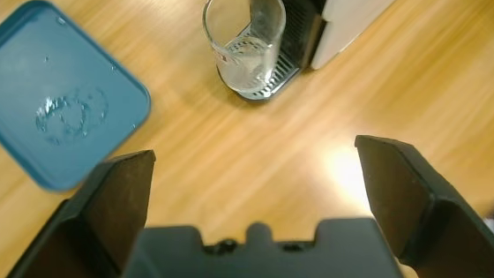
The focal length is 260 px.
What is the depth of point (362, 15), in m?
0.286
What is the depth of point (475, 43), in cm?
34.2
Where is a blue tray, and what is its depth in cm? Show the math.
Location: (56, 100)
Edges: (1, 143), (98, 46)
Apparent size = √((98 - 1)² + (143 - 46)²) = 137 px
Actual size ≈ 16.8 cm
Depth = focal length × actual size / apparent size = 260 × 16.8 / 137 = 31.9 cm
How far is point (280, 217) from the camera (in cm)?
31.1
